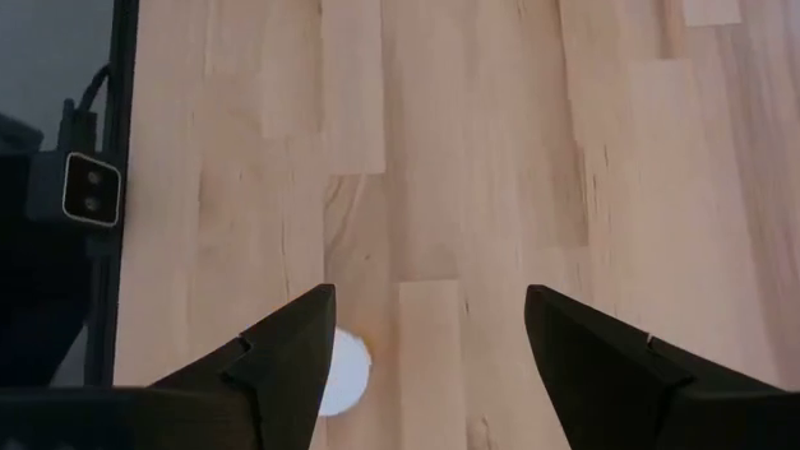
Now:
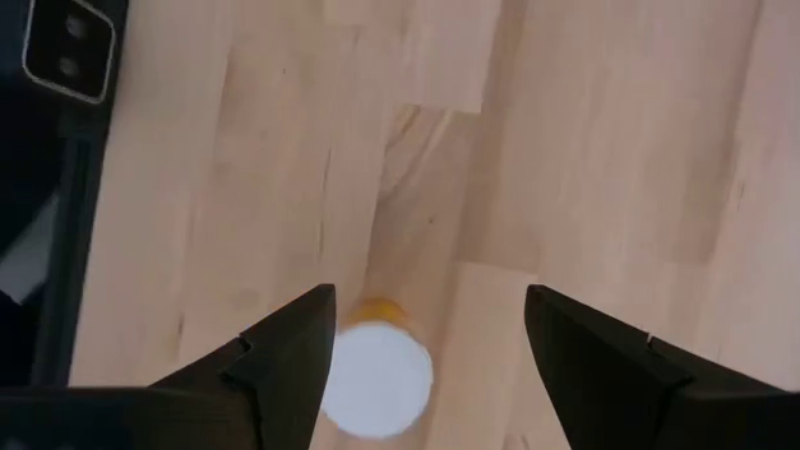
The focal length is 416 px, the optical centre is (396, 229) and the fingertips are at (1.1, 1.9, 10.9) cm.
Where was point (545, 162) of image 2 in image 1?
[442, 196]
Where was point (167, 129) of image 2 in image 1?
[163, 234]
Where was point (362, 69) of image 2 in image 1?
[296, 161]
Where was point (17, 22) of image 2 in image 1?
[58, 181]
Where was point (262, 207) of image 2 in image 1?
[239, 274]
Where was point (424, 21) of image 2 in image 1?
[333, 118]
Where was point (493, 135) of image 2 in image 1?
[399, 185]
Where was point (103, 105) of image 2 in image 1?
[117, 226]
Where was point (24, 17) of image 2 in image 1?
[63, 177]
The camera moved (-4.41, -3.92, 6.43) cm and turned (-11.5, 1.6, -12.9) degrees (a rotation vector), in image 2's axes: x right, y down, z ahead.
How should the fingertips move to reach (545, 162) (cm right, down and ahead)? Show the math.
In image 1: (442, 196)
Lens distortion: small
With the camera's turn undone = (442, 196) rotated by (11.5, -1.6, 12.9) degrees = (448, 121)
Parallax in x = 448 - 545 = -97 px
Pixels from centre = 448 - 396 = 52 px
Depth = (focal length * move right - pixels from centre * move ahead) / parallax = (416 * (-4.41) - 52 * 6.43) / (-97) = (-1834.56 - 334.36) / (-97) = -2168.92 / (-97) = 22.4 cm
Right of the camera = (x - centre x) * depth / focal length = (545 - 396) * 22.4 / 416 = 8.0 cm
Down from the camera = (y - centre y) * depth / focal length = (162 - 229) * 22.4 / 416 = -3.6 cm
Offset = (right, down, depth) - fingertips = (8.0, -3.6, 22.4) - (1.1, 1.9, 10.9) = (6.9, -5.5, 11.5) cm
Between the fingers? no
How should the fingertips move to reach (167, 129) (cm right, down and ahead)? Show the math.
In image 1: (163, 234)
Lens distortion: small
With the camera's turn undone = (163, 234) rotated by (11.5, -1.6, 12.9) degrees = (155, 93)
Parallax in y = 93 - 129 = -36 px
Pixels from centre = 93 - 229 = -136 px
Depth = (focal length * move down - pixels from centre * move ahead) / parallax = (416 * (-3.92) - (-136) * 6.43) / (-36) = (-1630.72 - (-874.48)) / (-36) = -756.24 / (-36) = 21.0 cm
Right of the camera = (x - centre x) * depth / focal length = (167 - 396) * 21.0 / 416 = -11.6 cm
Down from the camera = (y - centre y) * depth / focal length = (129 - 229) * 21.0 / 416 = -5.0 cm
Offset = (right, down, depth) - fingertips = (-11.6, -5.0, 21.0) - (1.1, 1.9, 10.9) = (-12.7, -6.9, 10.1) cm
Between the fingers? no
